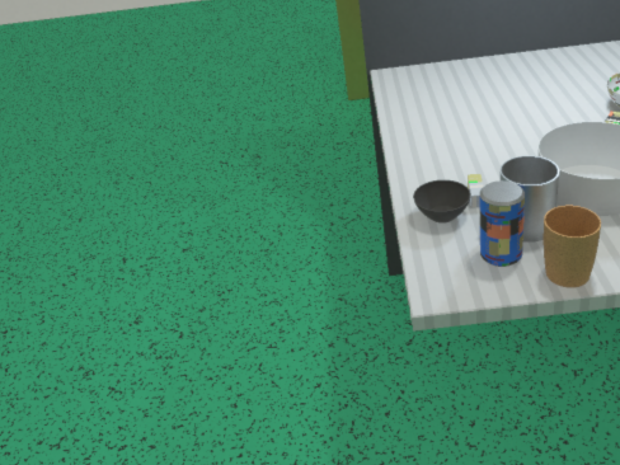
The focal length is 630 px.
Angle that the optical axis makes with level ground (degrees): 36
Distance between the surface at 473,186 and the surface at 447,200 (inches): 2.1
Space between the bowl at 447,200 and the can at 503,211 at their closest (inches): 2.4
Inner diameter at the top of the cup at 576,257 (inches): 2.9
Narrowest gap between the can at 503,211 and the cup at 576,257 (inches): 1.3
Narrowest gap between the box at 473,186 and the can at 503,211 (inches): 4.0
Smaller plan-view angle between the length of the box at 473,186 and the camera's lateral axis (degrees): 83
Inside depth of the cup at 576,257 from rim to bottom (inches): 3.8
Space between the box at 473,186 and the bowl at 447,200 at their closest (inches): 0.4
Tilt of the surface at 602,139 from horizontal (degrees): 83
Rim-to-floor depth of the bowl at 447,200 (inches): 1.5
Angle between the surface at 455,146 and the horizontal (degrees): 0
